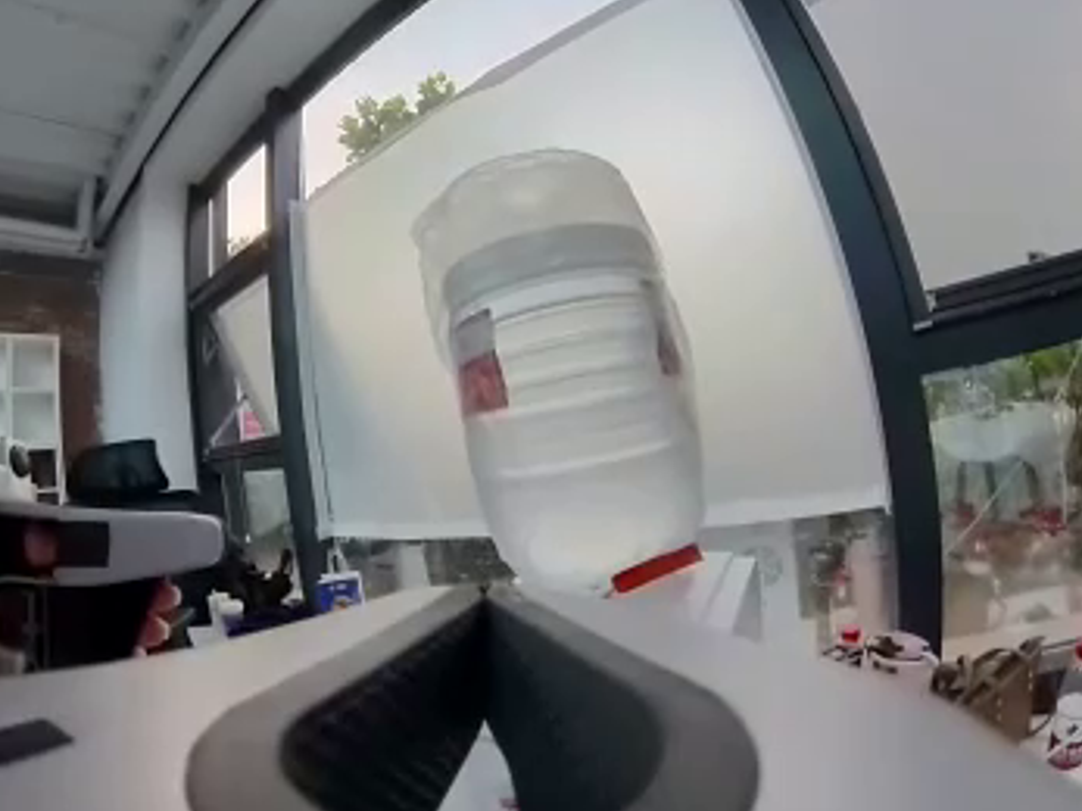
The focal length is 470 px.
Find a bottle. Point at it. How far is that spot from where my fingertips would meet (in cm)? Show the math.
Where the fingertips would meet: at (456, 576), depth ≈ 10.7 cm
Bottle: at (565, 357), depth ≈ 42.3 cm
Ahead = object depth − fingertip depth = 42.3 − 10.7 = 31.6 cm
Right of the fingertips ≈ 8.0 cm
Down from the fingertips ≈ -5.1 cm
Straight-line distance = √(ahead² + right² + down²) = √(31.6² + 8.0² + (-5.1)²) = 33.0 cm
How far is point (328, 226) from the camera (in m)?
1.606
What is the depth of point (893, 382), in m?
0.611
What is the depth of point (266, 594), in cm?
157.1
